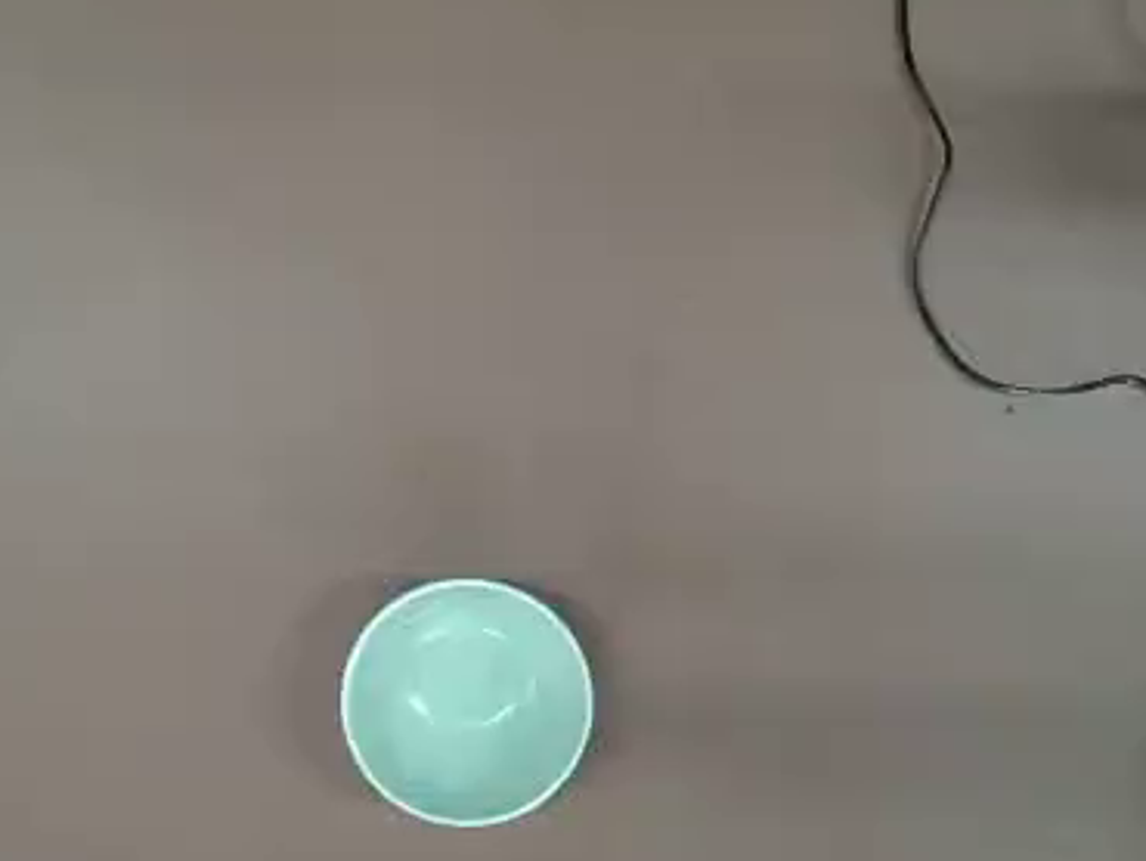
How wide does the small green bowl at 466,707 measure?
12.6 cm

